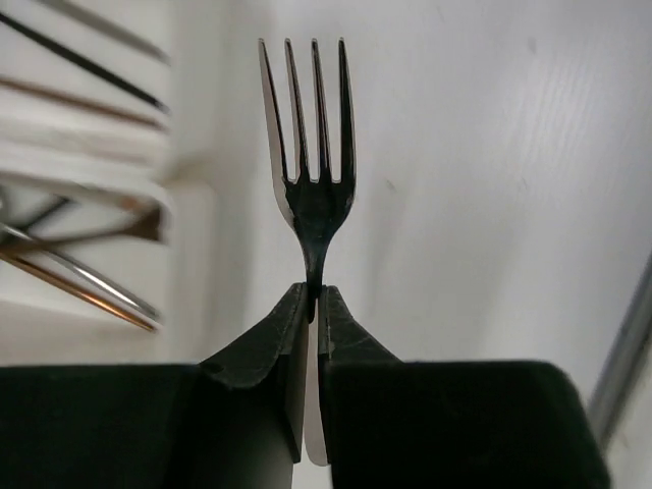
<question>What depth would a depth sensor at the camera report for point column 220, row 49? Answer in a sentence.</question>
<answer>The z-distance from the camera to point column 220, row 49 is 25.6 centimetres.</answer>
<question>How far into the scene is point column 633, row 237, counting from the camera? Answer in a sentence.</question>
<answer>Along the camera's viewing axis, point column 633, row 237 is 26.3 centimetres out.</answer>
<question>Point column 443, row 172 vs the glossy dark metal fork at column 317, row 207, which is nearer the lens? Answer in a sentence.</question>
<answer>Of point column 443, row 172 and the glossy dark metal fork at column 317, row 207, the camera is closer to the glossy dark metal fork at column 317, row 207.</answer>
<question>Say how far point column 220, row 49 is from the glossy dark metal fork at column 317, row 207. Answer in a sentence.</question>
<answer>The glossy dark metal fork at column 317, row 207 lies at a distance from point column 220, row 49 of about 17.5 centimetres.</answer>
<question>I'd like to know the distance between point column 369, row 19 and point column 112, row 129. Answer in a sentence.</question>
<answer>The Euclidean distance from point column 369, row 19 to point column 112, row 129 measures 18.7 centimetres.</answer>
